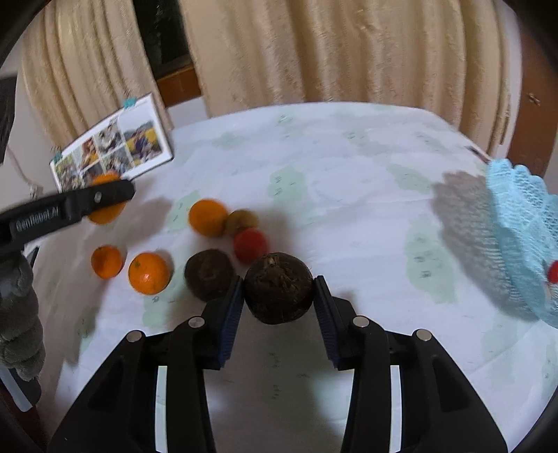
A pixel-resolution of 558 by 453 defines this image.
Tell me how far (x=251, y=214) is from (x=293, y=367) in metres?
0.127

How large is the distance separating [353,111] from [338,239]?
332 millimetres

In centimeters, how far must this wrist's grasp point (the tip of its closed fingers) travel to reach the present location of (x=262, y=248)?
4.3

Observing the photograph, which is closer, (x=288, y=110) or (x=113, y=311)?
(x=113, y=311)

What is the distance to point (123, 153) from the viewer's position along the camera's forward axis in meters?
0.320

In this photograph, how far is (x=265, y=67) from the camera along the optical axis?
45.4 centimetres

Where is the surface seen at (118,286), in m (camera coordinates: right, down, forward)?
(-0.166, 0.062, 0.175)

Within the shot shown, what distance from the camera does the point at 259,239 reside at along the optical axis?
0.165m

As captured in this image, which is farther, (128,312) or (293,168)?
(293,168)

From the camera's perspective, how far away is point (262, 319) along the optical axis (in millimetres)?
108

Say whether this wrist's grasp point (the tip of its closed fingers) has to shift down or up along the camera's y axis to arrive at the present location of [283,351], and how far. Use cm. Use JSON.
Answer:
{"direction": "down", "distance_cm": 4.2}

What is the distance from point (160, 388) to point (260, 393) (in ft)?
0.250

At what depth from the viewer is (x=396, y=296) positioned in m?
0.131

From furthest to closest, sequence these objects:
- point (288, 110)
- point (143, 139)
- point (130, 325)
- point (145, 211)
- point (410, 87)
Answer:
point (410, 87), point (288, 110), point (143, 139), point (145, 211), point (130, 325)

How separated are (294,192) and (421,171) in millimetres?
171

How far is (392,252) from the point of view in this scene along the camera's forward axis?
157 mm

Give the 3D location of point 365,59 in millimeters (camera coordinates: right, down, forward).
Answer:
(258, -489, 437)

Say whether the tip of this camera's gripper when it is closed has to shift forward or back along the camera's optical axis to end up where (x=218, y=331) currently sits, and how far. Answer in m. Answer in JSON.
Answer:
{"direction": "back", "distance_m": 0.057}

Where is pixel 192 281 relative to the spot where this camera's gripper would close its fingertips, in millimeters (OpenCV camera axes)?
(-61, 2, 14)

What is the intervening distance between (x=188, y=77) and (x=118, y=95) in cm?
24.8

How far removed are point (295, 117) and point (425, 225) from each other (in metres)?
0.319

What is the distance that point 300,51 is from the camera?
491 millimetres

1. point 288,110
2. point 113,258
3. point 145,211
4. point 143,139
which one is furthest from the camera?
point 288,110

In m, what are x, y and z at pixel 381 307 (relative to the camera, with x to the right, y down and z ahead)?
(0.073, 0.055, 0.129)

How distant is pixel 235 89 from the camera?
56.1 centimetres

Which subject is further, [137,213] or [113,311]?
[137,213]

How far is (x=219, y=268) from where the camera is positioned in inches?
5.90
